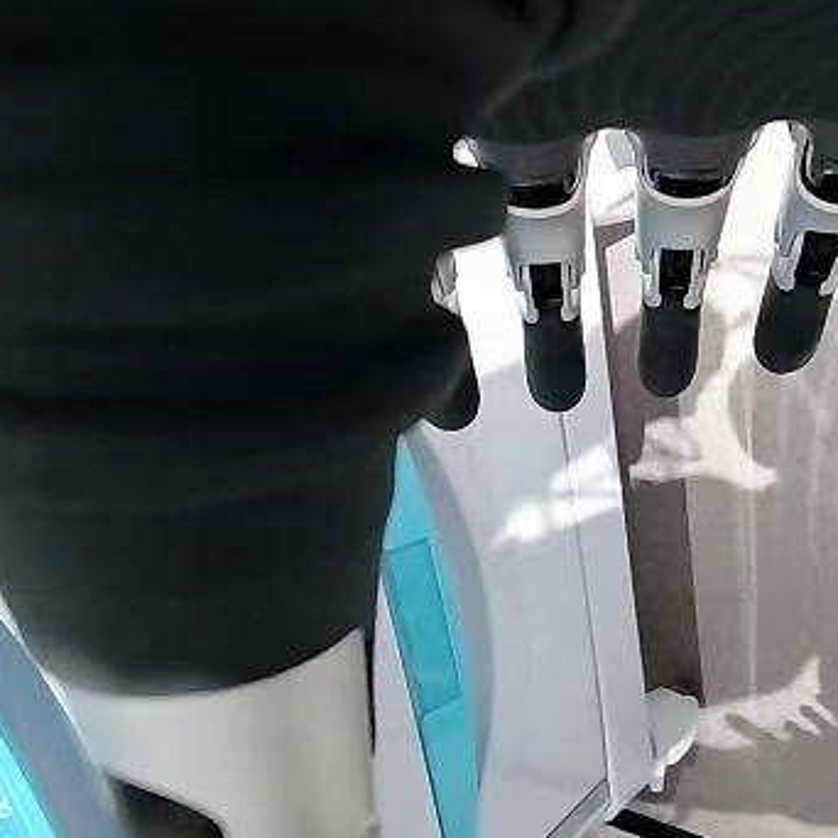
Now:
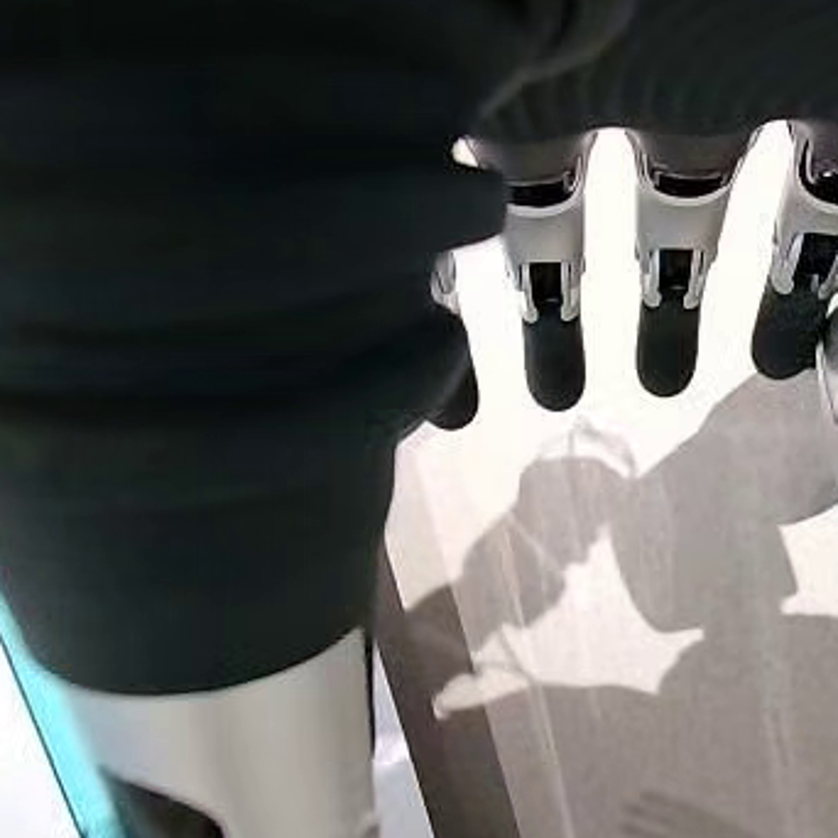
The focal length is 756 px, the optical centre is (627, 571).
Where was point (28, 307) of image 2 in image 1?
on the gripper
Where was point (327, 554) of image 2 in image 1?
on the gripper
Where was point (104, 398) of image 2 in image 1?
on the gripper
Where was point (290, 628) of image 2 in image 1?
on the gripper
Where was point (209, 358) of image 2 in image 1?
on the gripper
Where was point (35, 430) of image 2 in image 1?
on the gripper
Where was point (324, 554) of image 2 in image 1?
on the gripper
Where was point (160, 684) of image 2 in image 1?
on the gripper
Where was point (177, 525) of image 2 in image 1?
on the gripper
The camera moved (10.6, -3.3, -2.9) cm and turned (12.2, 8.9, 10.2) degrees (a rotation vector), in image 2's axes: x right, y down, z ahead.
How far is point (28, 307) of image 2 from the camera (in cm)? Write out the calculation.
Same point in image 1: it moves with the camera, so can't triangulate
Estimated depth ≈ 4.0 cm
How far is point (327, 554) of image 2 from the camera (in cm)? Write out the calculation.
Same point in image 1: it moves with the camera, so can't triangulate
Estimated depth ≈ 5.5 cm
